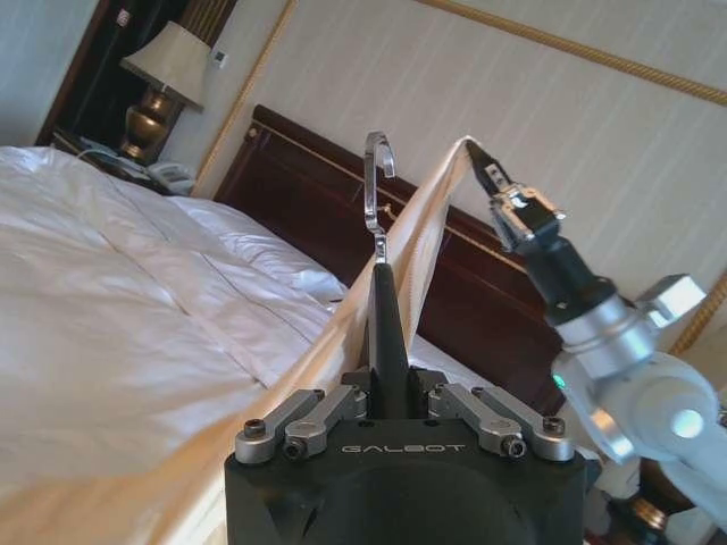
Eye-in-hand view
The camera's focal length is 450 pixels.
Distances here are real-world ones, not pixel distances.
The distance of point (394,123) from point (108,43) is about 8 ft.
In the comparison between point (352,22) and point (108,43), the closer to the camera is point (352,22).
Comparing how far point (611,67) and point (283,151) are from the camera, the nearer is point (611,67).
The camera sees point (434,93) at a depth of 7 ft.
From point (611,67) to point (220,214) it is 6 ft.
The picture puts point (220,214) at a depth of 6 ft.
